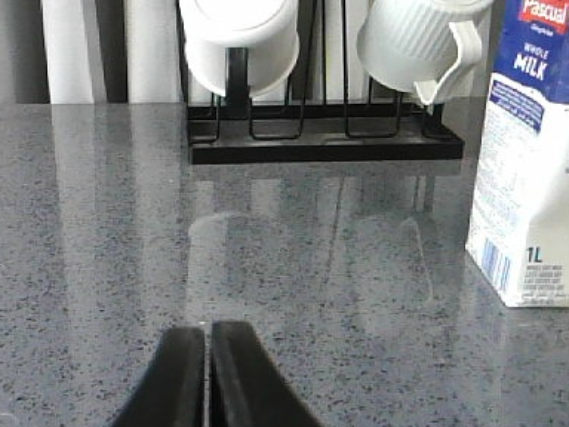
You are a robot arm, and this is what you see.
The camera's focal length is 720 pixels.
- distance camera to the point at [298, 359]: 33.8 cm
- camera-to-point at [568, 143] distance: 34.5 cm
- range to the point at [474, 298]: 39.4 cm
